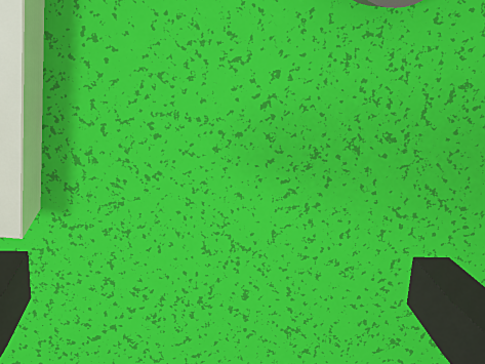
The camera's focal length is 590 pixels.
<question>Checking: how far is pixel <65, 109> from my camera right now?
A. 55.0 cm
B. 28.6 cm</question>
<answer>B. 28.6 cm</answer>
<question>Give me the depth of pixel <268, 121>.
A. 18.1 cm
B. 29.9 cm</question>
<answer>B. 29.9 cm</answer>
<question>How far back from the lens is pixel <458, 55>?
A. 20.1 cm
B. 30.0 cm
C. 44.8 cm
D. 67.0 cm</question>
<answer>B. 30.0 cm</answer>
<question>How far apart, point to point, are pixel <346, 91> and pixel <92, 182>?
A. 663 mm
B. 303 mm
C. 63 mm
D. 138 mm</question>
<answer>D. 138 mm</answer>
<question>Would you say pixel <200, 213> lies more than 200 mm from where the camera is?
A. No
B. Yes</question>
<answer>B. Yes</answer>
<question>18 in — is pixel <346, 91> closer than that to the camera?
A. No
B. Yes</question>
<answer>B. Yes</answer>
